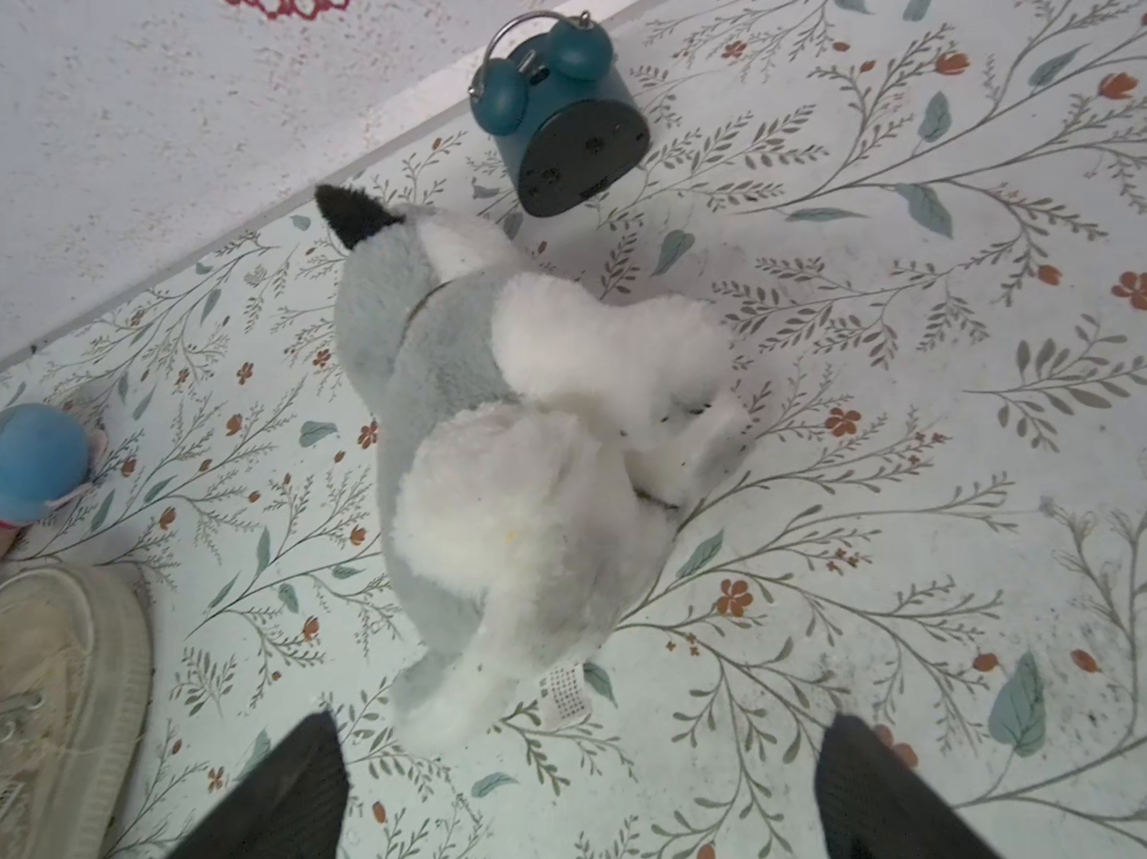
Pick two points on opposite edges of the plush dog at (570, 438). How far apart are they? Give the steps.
Real size ≈ 15.4 cm
Edges: (378, 469), (746, 410)
Apparent size = sqrt((746 - 378)^2 + (469 - 410)^2) = 373 px
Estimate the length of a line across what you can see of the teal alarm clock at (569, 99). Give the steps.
Real size ≈ 7.5 cm
Edges: (494, 137), (617, 75)
Apparent size = sqrt((617 - 494)^2 + (137 - 75)^2) = 138 px
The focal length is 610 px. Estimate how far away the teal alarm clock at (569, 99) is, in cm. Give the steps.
Distance from the camera = focal length * real size / apparent size = 610 * 7.5 / 138 = 33.2 cm
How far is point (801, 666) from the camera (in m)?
0.252
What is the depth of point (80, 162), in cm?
50.5
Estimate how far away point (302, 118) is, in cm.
51.4
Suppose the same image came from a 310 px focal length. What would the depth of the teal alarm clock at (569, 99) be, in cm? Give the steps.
Distance from the camera = focal length * real size / apparent size = 310 * 7.5 / 138 = 16.8 cm
